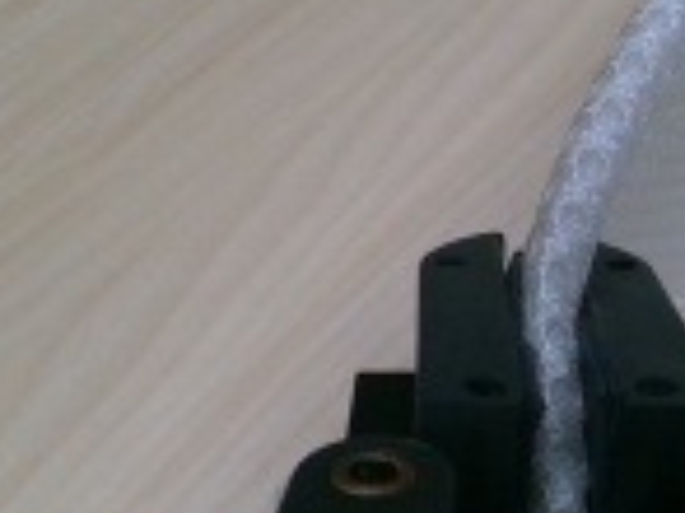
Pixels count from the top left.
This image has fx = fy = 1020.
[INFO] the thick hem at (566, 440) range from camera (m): 0.092
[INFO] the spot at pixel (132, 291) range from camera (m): 0.288
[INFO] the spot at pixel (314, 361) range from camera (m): 0.265
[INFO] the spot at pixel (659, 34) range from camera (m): 0.119
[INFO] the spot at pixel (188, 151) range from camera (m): 0.310
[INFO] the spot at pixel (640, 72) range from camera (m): 0.116
